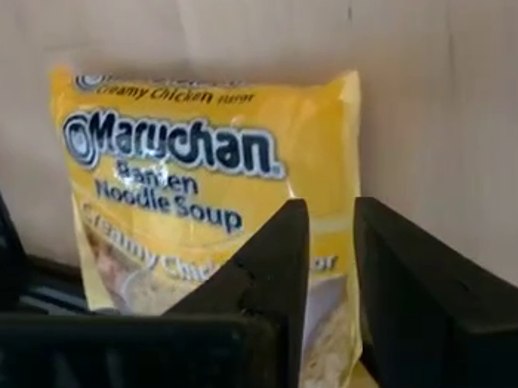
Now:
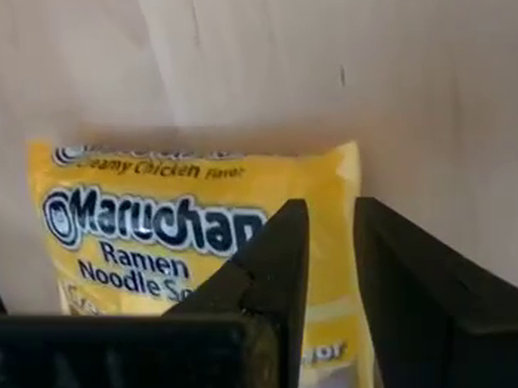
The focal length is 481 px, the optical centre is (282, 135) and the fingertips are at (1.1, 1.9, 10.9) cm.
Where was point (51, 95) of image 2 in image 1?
[70, 26]
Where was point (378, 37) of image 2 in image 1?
out of view
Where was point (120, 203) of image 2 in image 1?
[137, 125]
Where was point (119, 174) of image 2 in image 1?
[136, 99]
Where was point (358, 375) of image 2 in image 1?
[347, 290]
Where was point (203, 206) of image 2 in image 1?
[214, 127]
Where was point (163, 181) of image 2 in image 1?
[178, 105]
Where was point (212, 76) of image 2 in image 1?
[227, 10]
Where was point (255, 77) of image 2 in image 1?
[268, 13]
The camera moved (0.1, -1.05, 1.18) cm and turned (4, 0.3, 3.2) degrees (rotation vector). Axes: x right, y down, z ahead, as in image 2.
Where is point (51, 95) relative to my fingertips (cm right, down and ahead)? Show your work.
In image 1: (70, 26)
Lens distortion: small
Corrected for the turn = (70, 26) rotated by (-4, -0.3, -3.2) degrees = (65, 72)
Shift in y = 72 − 95 = -23 px
Pixels from centre = 72 − 135 = -63 px
Depth = (focal length × move down − pixels from centre × move ahead) / shift = (481 × (-1.05) − (-63) × 1.18) / (-23) = (-505.05 − (-74.34)) / (-23) = -430.71 / (-23) = 18.7 cm
Right of the camera = (x − centre x) × depth / focal length = (51 − 282) × 18.7 / 481 = -9.0 cm
Down from the camera = (y − centre y) × depth / focal length = (95 − 135) × 18.7 / 481 = -1.6 cm
From the fingertips = (right, down, depth) − fingertips = (-9.0, -1.6, 18.7) − (1.1, 1.9, 10.9) = (-10.1, -3.5, 7.8) cm
Would closing now pinch that exact spot? no
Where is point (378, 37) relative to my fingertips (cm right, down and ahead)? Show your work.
In image 1: out of view, so can't triangulate
Depth ≈ 12.1 cm
Right of the camera = (x − centre x) × depth / focal length = (378 − 282) × 12.1 / 481 = 2.4 cm
Down from the camera = (y − centre y) × depth / focal length = (37 − 135) × 12.1 / 481 = -2.5 cm
From the fingertips = (right, down, depth) − fingertips = (2.4, -2.5, 12.1) − (1.1, 1.9, 10.9) = (1.3, -4.4, 1.2) cm
Would closing now pinch that exact spot? no
